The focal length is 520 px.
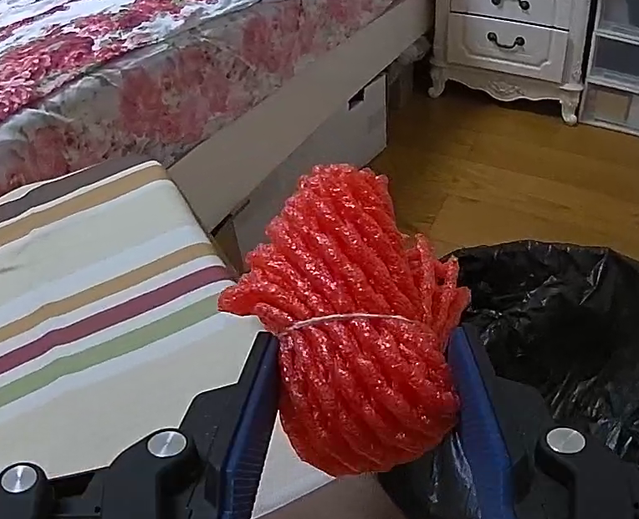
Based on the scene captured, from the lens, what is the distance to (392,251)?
4.65 inches

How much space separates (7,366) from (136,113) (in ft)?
1.700

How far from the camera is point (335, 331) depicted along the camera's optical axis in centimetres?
10.8

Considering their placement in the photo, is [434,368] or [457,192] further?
[457,192]

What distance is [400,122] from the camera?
1.617 metres

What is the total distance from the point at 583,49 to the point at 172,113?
53.11 inches

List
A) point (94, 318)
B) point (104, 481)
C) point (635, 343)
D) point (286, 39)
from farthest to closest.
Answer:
point (286, 39) > point (635, 343) > point (94, 318) > point (104, 481)

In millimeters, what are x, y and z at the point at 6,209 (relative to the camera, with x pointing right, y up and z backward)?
(-228, 31, -320)

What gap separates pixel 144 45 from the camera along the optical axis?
0.650m

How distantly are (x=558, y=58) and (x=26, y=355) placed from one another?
1.658 m

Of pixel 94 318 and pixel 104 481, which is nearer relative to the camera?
pixel 104 481

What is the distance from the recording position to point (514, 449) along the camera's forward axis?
74 millimetres

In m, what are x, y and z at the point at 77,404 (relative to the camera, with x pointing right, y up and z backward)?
(-0.106, -0.065, -0.201)

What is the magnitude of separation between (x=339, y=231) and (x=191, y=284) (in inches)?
5.76

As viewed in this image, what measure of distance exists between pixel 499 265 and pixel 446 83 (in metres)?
1.583

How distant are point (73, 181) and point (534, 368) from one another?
353 mm

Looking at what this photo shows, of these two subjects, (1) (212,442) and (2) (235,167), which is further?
(2) (235,167)

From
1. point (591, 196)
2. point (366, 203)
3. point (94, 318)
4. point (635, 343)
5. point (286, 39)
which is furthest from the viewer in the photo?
point (591, 196)

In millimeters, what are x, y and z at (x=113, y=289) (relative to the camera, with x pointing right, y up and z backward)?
(-107, -17, -251)

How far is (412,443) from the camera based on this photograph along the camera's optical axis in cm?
10.2

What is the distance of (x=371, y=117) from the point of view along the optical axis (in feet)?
4.542

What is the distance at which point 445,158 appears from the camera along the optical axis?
4.739ft

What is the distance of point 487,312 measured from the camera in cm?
33.6
